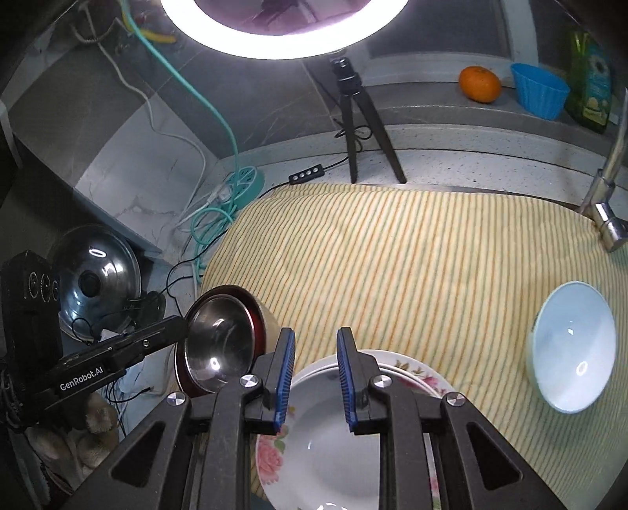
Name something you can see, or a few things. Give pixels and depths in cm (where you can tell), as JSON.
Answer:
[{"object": "striped cloth", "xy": [412, 251], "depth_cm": 26.0}, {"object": "orange", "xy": [479, 83]}, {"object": "pale blue bowl", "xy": [573, 348]}, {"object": "ring light", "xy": [286, 35]}, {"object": "table", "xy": [471, 156], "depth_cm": 31.7}]

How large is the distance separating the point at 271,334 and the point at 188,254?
399 millimetres

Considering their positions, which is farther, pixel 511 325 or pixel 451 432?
pixel 511 325

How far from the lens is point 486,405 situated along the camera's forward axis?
0.517 feet

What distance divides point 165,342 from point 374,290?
0.685 ft

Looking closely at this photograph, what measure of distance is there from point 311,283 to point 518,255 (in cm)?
25.3

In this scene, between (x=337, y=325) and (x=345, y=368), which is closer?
(x=345, y=368)

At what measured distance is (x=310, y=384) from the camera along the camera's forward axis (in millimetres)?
196

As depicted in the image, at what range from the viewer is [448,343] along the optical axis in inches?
7.91

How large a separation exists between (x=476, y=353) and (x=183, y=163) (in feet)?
2.192

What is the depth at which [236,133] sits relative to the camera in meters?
0.479

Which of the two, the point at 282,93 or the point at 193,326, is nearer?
the point at 193,326

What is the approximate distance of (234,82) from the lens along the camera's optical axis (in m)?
0.341

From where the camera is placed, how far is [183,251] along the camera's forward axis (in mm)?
527

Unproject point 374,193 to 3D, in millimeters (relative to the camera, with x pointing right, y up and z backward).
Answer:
(84, 111, -324)

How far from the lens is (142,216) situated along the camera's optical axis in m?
0.429

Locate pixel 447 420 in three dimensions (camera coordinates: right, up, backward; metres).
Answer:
(0.041, -0.046, -0.056)

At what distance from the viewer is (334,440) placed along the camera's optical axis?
19.7 centimetres
